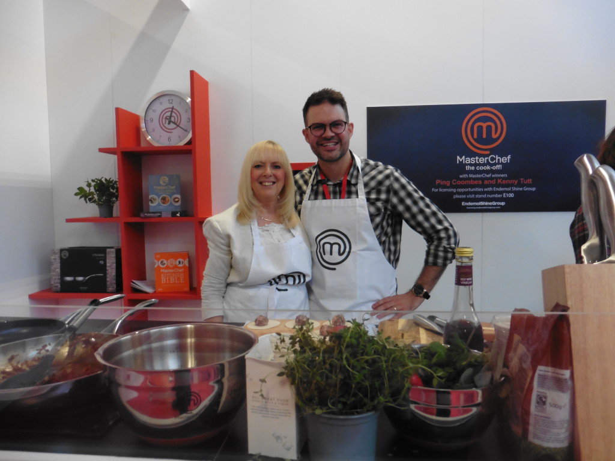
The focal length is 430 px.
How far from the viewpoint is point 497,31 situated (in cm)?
262

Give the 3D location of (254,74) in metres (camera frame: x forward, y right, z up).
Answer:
(2.80, -0.34, 1.03)

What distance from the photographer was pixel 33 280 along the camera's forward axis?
2.91 meters

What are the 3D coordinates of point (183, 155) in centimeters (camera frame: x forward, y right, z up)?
(291, -84, 51)

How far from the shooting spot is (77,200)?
303 centimetres

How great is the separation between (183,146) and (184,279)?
856 millimetres

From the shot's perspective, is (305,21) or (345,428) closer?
(345,428)

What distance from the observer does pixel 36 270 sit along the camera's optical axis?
9.63 ft

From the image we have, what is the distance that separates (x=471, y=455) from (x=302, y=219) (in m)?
1.34

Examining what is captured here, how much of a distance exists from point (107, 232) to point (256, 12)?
181cm

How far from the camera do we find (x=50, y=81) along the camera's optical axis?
302cm

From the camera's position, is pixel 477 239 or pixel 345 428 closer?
pixel 345 428

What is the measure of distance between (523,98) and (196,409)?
272cm

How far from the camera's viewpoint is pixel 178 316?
0.79m

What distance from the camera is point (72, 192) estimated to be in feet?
9.95

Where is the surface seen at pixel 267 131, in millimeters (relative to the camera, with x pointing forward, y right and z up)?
(2811, -263, 651)

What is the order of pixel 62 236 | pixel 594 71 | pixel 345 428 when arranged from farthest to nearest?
pixel 62 236 > pixel 594 71 > pixel 345 428

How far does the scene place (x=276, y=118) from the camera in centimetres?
279

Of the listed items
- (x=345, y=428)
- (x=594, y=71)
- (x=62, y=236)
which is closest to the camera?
(x=345, y=428)

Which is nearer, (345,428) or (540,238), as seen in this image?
(345,428)

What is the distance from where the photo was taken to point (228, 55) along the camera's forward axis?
281cm

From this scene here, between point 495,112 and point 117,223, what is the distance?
261 centimetres

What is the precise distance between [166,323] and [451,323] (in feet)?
1.65
